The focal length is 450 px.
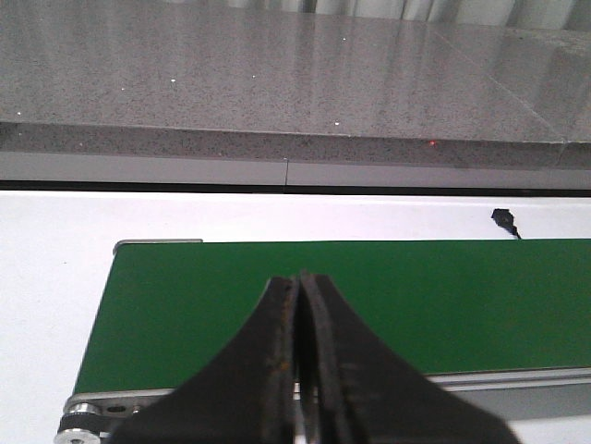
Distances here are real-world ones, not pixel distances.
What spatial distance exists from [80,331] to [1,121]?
0.280 m

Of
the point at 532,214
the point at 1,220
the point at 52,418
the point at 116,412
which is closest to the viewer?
the point at 116,412

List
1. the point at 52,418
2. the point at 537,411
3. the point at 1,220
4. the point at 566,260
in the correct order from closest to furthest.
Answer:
the point at 52,418 → the point at 537,411 → the point at 566,260 → the point at 1,220

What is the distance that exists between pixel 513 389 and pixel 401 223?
273mm

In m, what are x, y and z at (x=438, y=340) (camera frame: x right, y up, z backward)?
(0.113, -0.111, -0.362)

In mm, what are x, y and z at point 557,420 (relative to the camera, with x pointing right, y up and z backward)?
(222, -186, -387)

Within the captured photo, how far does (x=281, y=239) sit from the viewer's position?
55.4cm

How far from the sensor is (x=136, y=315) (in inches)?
14.05

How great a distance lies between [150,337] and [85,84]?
437 millimetres

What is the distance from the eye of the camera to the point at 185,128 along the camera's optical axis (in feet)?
1.835

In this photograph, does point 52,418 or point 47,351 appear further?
point 47,351

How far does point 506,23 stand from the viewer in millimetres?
1190

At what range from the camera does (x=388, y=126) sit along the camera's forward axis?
0.613 metres

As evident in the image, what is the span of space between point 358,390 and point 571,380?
1.218 ft

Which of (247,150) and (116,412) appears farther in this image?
(247,150)

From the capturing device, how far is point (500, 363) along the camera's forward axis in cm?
35.0

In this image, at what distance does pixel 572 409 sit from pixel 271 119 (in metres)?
0.443

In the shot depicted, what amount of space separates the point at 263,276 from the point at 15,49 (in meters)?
0.608

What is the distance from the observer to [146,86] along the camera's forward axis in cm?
65.2

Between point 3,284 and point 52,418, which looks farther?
point 3,284

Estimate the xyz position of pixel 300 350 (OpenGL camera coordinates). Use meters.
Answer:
(0.001, -0.037, -0.114)

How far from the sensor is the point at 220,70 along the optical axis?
0.731m

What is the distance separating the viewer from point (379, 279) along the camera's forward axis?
1.352 feet
